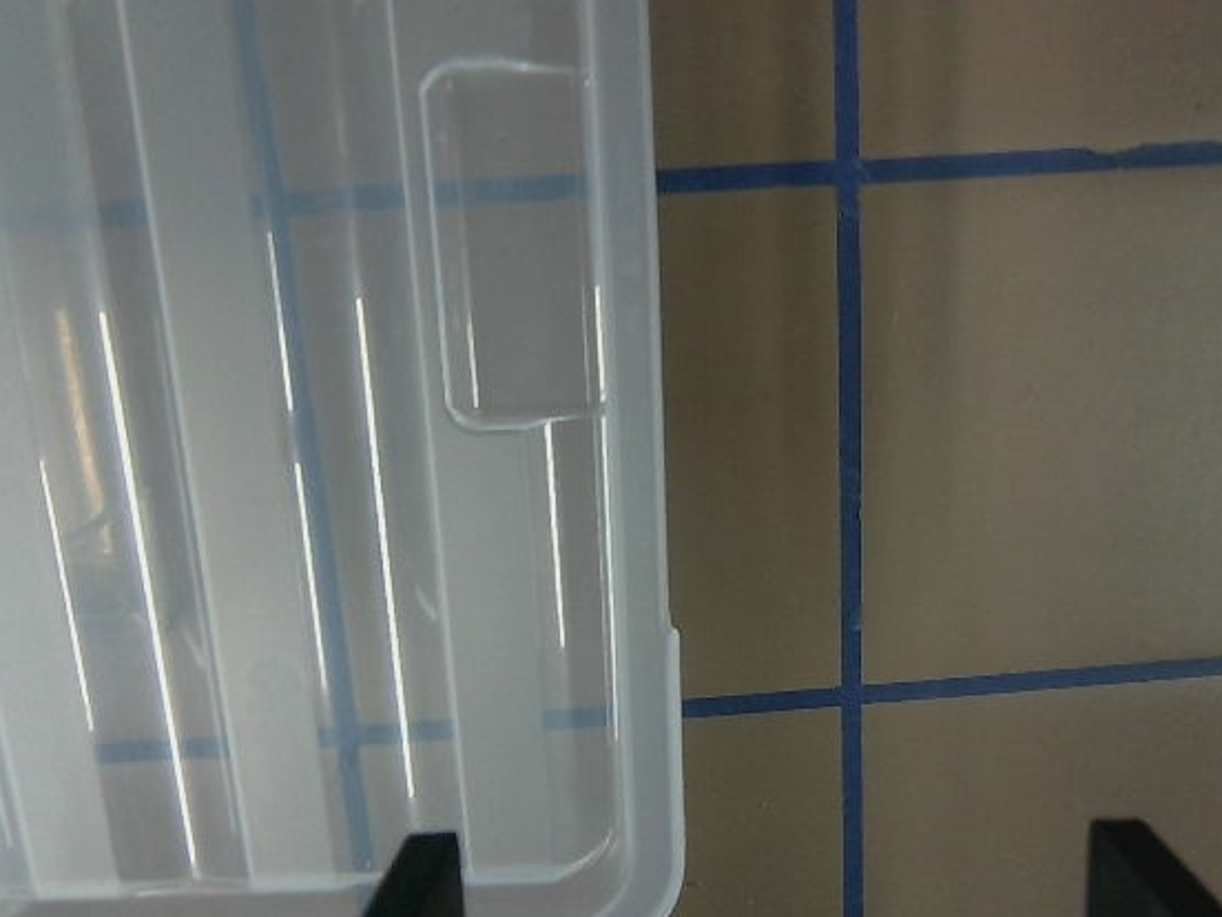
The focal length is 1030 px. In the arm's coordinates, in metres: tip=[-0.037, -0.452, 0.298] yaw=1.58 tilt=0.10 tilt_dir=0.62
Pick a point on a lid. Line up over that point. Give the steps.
Lid: pixel (322, 457)
Going straight down, the gripper lands at: (682, 478)
Error right in the image ≈ -0.157 m
Error up in the image ≈ 0.015 m
Image right, in the arm's axes = (cos(yaw), sin(yaw)) = (cos(1.58), sin(1.58)) = (-0.009, 1.000)
Image up, in the arm's axes = (-sin(yaw), cos(yaw)) = (-1.000, -0.009)
Move = error right × image right + error up × image up = -0.157 × (-0.009, 1.000) + 0.015 × (-1.000, -0.009) = (-0.014, -0.157) m
Goal = tip + move = (-0.037, -0.452) + (-0.014, -0.157) = (-0.051, -0.609) m
Distance to move = √((-0.014)² + (-0.157)²) = 0.158 m
Lined up to begin with (within 0.02 m)? 0.158 ≥ 0.02, so no
